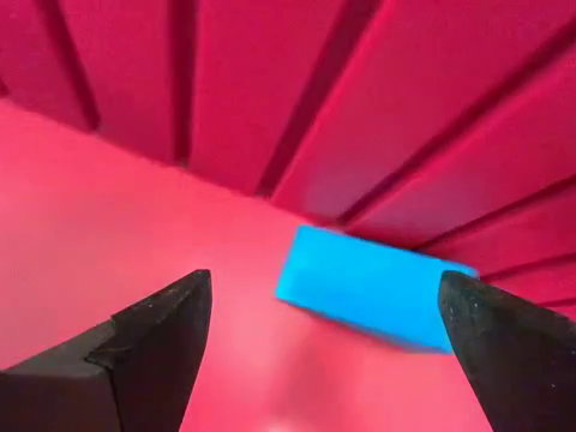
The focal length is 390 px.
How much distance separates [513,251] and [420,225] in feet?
0.103

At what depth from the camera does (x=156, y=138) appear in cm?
13.8

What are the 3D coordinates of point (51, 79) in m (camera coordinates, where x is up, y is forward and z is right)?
(0.044, 0.125, -0.076)

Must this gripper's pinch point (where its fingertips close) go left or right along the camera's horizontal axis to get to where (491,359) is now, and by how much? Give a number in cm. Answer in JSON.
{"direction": "right", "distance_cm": 3.3}

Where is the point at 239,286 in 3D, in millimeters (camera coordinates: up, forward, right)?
(-26, 145, -18)

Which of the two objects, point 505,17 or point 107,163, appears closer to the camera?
point 505,17

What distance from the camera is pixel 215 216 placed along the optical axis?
15.2 cm

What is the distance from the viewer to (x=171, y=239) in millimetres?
145

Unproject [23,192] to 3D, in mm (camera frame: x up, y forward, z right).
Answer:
(8, 136, -93)

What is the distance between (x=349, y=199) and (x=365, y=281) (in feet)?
0.098

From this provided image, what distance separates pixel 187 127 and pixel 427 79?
0.082m

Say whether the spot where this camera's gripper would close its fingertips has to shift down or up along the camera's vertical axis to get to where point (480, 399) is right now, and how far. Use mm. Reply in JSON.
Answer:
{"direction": "down", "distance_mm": 22}

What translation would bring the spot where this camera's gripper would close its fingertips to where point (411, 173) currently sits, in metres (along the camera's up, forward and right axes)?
(0.033, 0.004, 0.025)

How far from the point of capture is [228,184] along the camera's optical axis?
15.3 centimetres

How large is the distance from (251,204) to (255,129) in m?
0.046

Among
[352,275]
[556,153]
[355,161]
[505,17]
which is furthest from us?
[352,275]

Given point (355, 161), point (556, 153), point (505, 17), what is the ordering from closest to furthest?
1. point (505, 17)
2. point (556, 153)
3. point (355, 161)

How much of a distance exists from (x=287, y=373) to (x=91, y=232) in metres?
0.086

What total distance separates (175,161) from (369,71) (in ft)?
0.300

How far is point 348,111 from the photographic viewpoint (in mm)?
97

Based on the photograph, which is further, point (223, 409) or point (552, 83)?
point (223, 409)

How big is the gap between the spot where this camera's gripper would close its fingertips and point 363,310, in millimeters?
33

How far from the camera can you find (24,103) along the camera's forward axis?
5.69 inches

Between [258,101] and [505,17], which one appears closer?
[505,17]

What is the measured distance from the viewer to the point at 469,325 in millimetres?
90

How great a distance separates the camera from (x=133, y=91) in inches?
4.67

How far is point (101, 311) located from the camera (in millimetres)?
131
